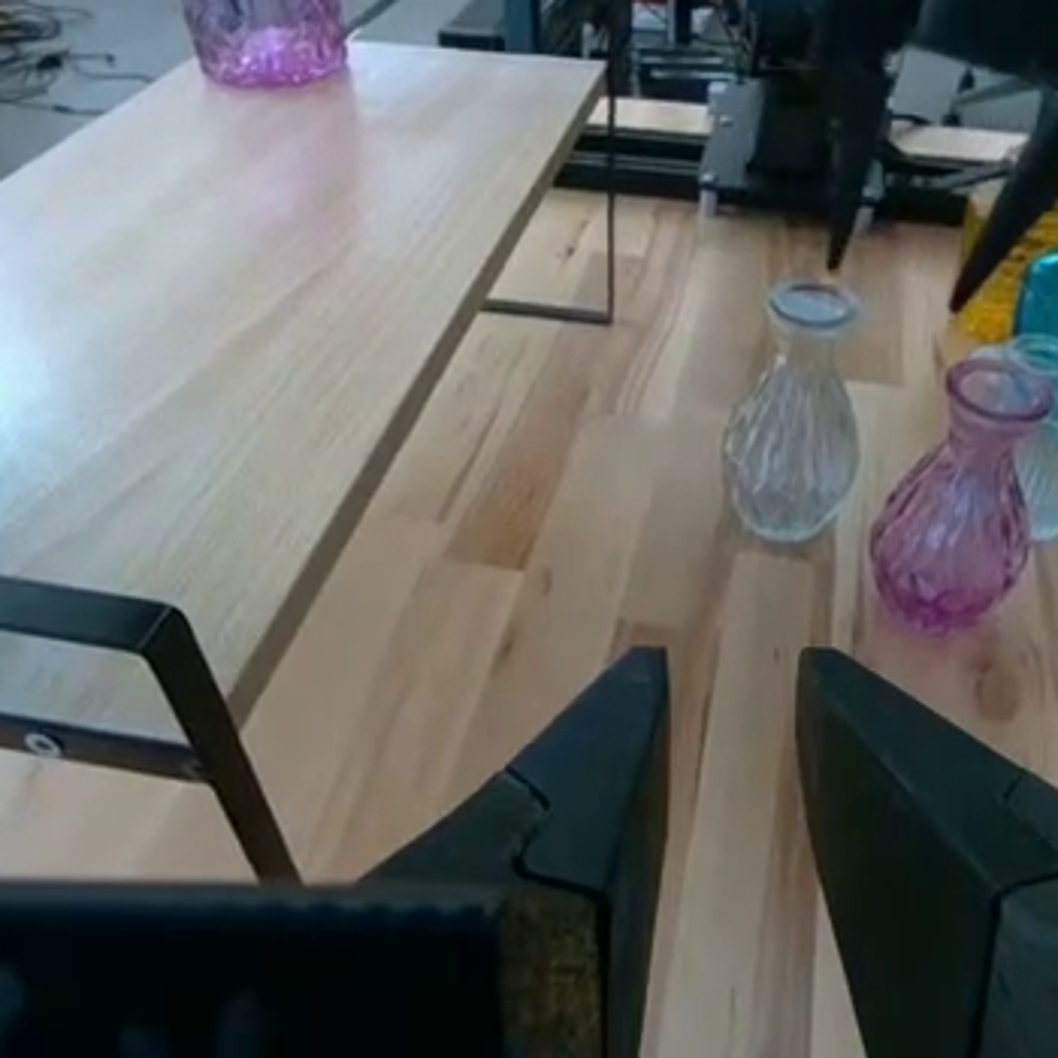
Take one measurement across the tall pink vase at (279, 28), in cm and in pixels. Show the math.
Physical span ≈ 6.5 cm
Edge pixels: (191, 28), (343, 28)
Span in the image = 343 - 191 = 152 px
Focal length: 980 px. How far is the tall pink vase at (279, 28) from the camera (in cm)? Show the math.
Depth = focal length × physical span / span in the image = 980 × 6.5 / 152 = 41.9 cm
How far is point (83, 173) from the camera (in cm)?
37.1
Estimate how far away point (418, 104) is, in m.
0.431
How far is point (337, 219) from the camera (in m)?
0.348
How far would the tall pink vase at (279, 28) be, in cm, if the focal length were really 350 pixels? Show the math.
Depth = focal length × physical span / span in the image = 350 × 6.5 / 152 = 15.0 cm
